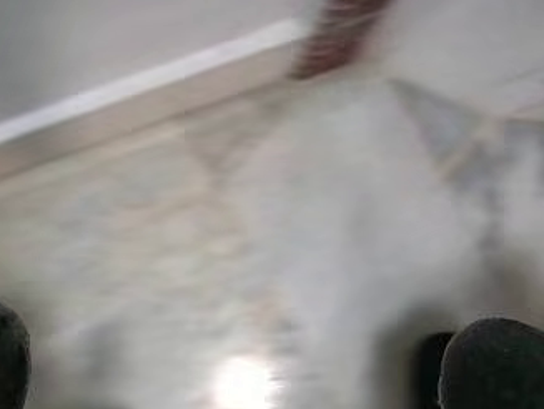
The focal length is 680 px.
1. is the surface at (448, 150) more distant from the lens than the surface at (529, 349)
yes
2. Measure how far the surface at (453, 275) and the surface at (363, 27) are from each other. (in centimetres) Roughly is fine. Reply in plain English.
The straight-line distance between the surface at (453, 275) and the surface at (363, 27) is 26 cm.
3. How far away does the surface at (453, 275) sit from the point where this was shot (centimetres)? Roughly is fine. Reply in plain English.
Seen from the camera, the surface at (453, 275) lies at a depth of 70 cm.
